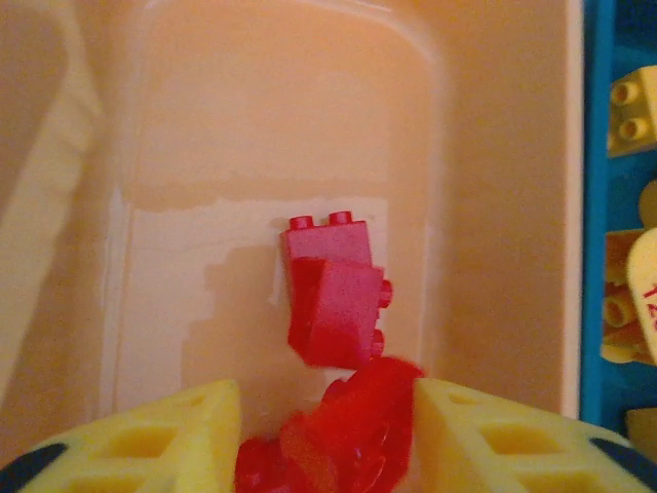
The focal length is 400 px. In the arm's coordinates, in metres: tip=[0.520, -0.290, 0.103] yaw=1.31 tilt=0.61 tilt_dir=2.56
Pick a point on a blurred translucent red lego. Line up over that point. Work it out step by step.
Blurred translucent red lego: at (355, 427)
Going straight down, the gripper lands at: (286, 357)
Gap right in the image ≈ 0.007 m
Gap up in the image ≈ -0.007 m
Image right, in the arm's axes = (cos(yaw), sin(yaw)) = (cos(1.31), sin(1.31)) = (0.258, 0.966)
Image up, in the arm's axes = (-sin(yaw), cos(yaw)) = (-0.966, 0.258)
Move = gap right * image right + gap up * image up = 0.007 * (0.258, 0.966) + (-0.007) * (-0.966, 0.258) = (0.009, 0.005) m
Target = tip + move = (0.520, -0.290) + (0.009, 0.005) = (0.529, -0.285) m
Length of the move = sqrt(0.009^2 + 0.005^2) = 0.010 m
Lined up before the move (within 0.02 m)? 0.010 < 0.02, so yes
